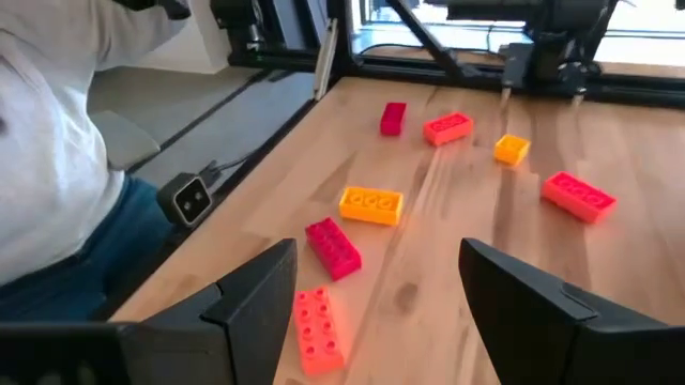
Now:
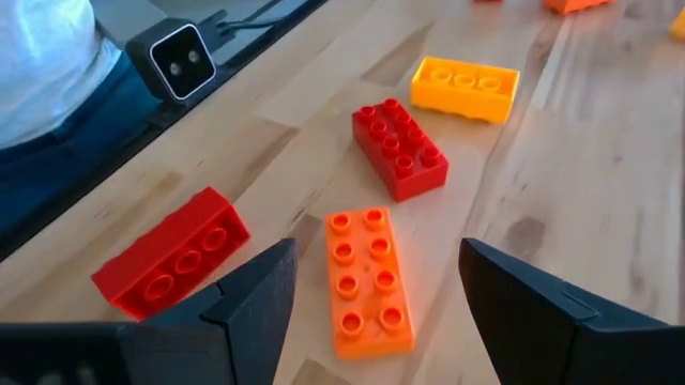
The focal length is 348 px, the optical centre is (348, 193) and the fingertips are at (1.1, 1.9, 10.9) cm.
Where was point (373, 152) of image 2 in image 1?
[318, 252]
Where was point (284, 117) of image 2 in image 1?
[260, 230]
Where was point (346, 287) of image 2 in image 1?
[306, 333]
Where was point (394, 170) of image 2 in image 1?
[331, 263]
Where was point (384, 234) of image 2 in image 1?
[325, 302]
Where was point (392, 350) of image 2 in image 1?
[332, 364]
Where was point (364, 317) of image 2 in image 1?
[316, 347]
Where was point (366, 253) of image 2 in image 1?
[316, 314]
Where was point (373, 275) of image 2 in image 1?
[320, 325]
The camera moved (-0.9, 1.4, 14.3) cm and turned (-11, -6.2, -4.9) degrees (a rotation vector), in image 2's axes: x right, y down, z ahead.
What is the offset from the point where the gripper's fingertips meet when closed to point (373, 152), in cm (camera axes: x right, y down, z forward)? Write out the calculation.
Match in image 1: (318, 252)
Lens distortion: small
Without the rotation = (318, 252) rotated by (11, 6.2, 4.9) degrees = (354, 183)
Disparity in y = 183 - 152 = 31 px
Pixels from centre = 183 - 193 = -10 px
Depth = (focal length * move down - pixels from centre * move ahead) / disparity = (348 * 1.4 - (-10) * 14.3) / 31 = (487.2 - (-143)) / 31 = 630.2 / 31 = 20.3 cm
Right of the camera = (x - centre x) * depth / focal length = (373 - 348) * 20.3 / 348 = 1.5 cm
Down from the camera = (y - centre y) * depth / focal length = (152 - 193) * 20.3 / 348 = -2.4 cm
From the fingertips = (right, down, depth) - fingertips = (1.5, -2.4, 20.3) - (1.1, 1.9, 10.9) = (0.4, -4.3, 9.4) cm
If I closed now, would that point be between the fingertips? no
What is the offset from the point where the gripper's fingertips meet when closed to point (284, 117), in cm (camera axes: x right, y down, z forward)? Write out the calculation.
Match in image 1: (260, 230)
Lens distortion: small
Without the rotation = (260, 230) rotated by (11, 6.2, 4.9) degrees = (299, 157)
Disparity in y = 157 - 117 = 40 px
Pixels from centre = 157 - 193 = -36 px
Depth = (focal length * move down - pixels from centre * move ahead) / disparity = (348 * 1.4 - (-36) * 14.3) / 40 = (487.2 - (-514.8)) / 40 = 1002 / 40 = 25.1 cm
Right of the camera = (x - centre x) * depth / focal length = (284 - 348) * 25.1 / 348 = -4.6 cm
Down from the camera = (y - centre y) * depth / focal length = (117 - 193) * 25.1 / 348 = -5.5 cm
From the fingertips = (right, down, depth) - fingertips = (-4.6, -5.5, 25.1) - (1.1, 1.9, 10.9) = (-5.7, -7.4, 14.2) cm
If I closed now, would that point be between the fingertips? no
